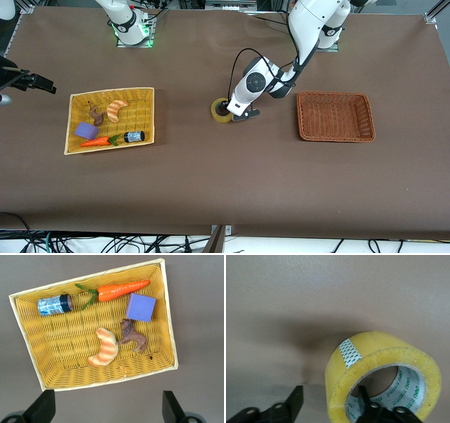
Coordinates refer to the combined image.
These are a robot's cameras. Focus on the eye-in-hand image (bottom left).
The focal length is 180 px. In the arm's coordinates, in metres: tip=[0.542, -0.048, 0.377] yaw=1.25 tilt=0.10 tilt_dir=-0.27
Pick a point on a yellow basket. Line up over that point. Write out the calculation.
Yellow basket: pixel (22, 315)
Going straight down, the gripper lands at: (116, 321)
Offset right in the picture ≈ -0.244 m
Offset up in the picture ≈ 0.027 m
Picture right, in the arm's axes = (cos(yaw), sin(yaw)) = (cos(1.25), sin(1.25)) = (0.315, 0.949)
Picture up, in the arm's axes = (-sin(yaw), cos(yaw)) = (-0.949, 0.315)
Move = offset right × picture right + offset up × picture up = -0.244 × (0.315, 0.949) + 0.027 × (-0.949, 0.315) = (-0.102, -0.223) m
Goal = tip + move = (0.542, -0.048) + (-0.102, -0.223) = (0.440, -0.271) m
Length of the move = √((-0.102)² + (-0.223)²) = 0.245 m
Lined up already (within 0.02 m)? 0.245 ≥ 0.02, so no
